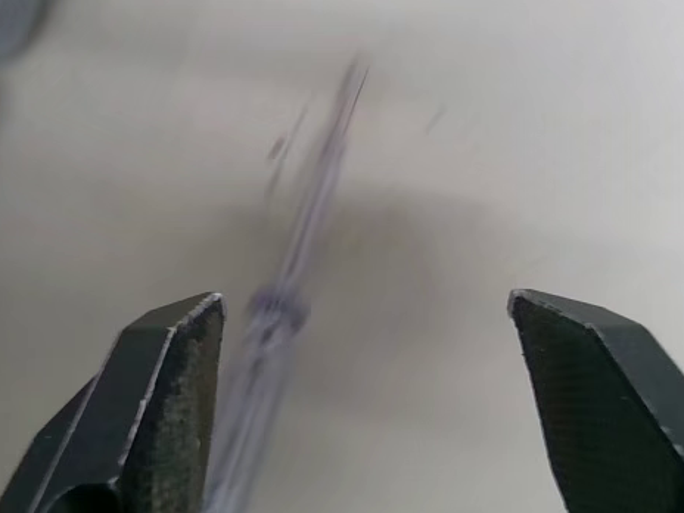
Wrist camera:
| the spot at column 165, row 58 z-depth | 156mm |
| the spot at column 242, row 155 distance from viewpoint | 149mm |
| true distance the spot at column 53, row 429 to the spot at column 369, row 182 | 105mm |
